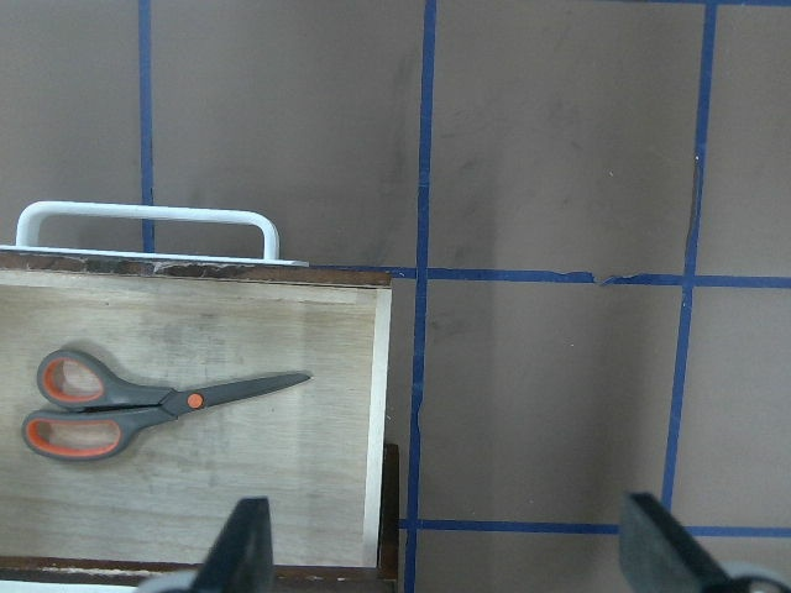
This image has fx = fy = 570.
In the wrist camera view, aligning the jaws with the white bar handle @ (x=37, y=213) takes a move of 24.4 cm to the left and 9.3 cm up.
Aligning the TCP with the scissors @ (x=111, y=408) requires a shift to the left.
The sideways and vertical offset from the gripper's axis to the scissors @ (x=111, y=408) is 20.9 cm to the left and 3.9 cm down.
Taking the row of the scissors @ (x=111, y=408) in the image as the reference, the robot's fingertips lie below it.
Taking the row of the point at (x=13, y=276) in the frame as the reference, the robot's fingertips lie below it.
